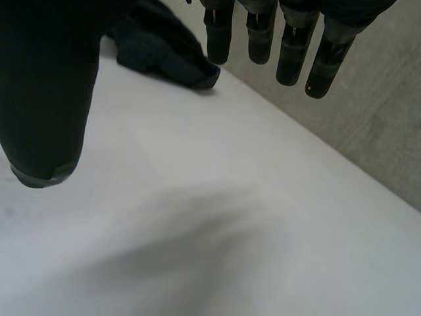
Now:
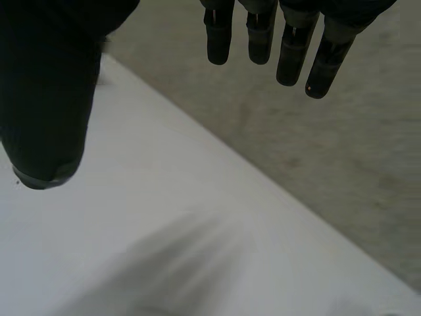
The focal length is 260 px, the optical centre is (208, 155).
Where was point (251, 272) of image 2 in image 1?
out of view
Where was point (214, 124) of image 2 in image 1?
[335, 137]
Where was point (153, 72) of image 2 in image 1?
[265, 82]
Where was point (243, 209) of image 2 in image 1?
[397, 244]
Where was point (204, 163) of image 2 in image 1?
[338, 183]
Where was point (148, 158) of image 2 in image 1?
[286, 177]
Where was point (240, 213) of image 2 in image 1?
[396, 250]
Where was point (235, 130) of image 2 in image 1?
[362, 145]
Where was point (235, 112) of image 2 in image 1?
[363, 124]
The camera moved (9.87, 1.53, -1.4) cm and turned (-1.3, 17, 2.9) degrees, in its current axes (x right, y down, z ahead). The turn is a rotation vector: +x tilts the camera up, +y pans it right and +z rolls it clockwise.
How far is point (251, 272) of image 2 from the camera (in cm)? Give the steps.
Same point in image 1: out of view, so can't triangulate
Estimated depth ≈ 32.9 cm
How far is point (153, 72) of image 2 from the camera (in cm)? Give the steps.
Same point in image 1: (265, 82)
Lens distortion: small
With the camera's turn undone = (265, 82) rotated by (1.3, -17, -2.9) degrees = (183, 76)
Disparity in x = 183 − 153 = 30 px
Pixels from centre = 183 − 208 = -25 px
Depth = (focal length × move right − pixels from centre × move ahead) ÷ disparity = (260 × 9.87 − (-25) × (-1.4)) ÷ 30 = (2566.2 − 35) ÷ 30 = 2531.2 ÷ 30 = 84.4 cm
